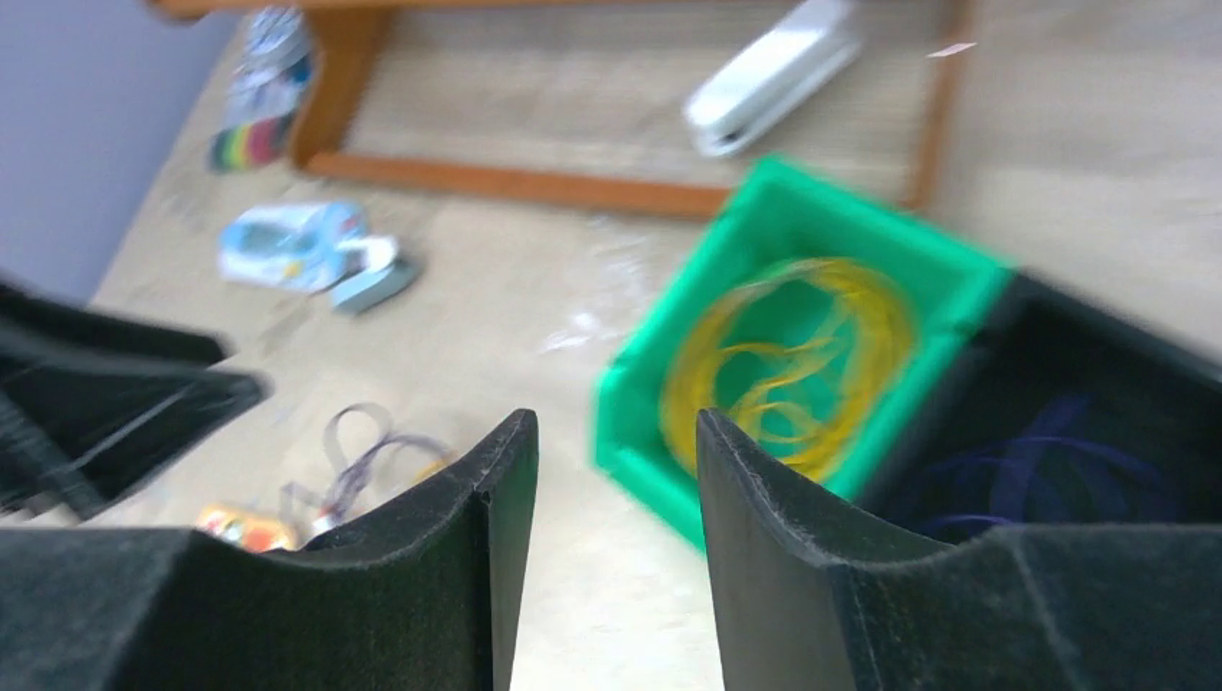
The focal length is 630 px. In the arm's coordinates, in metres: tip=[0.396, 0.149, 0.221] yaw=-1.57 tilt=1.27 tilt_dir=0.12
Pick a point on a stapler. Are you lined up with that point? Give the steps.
Stapler: at (807, 49)
Spot straight below the gripper: (768, 508)
Error right in the picture ≈ 0.052 m
Error up in the picture ≈ 0.236 m
Picture right, in the arm's axes = (cos(yaw), sin(yaw)) = (cos(-1.57), sin(-1.57)) = (0.001, -1.000)
Picture up, in the arm's axes = (-sin(yaw), cos(yaw)) = (1.000, 0.001)
Move = error right × picture right + error up × picture up = 0.052 × (0.001, -1.000) + 0.236 × (1.000, 0.001) = (0.236, -0.052) m
New position = tip + move = (0.396, 0.149) + (0.236, -0.052) = (0.632, 0.097) m
Length of the move = √(0.236² + (-0.052)²) = 0.242 m
Lined up (within 0.02 m)? 0.242 ≥ 0.02, so no
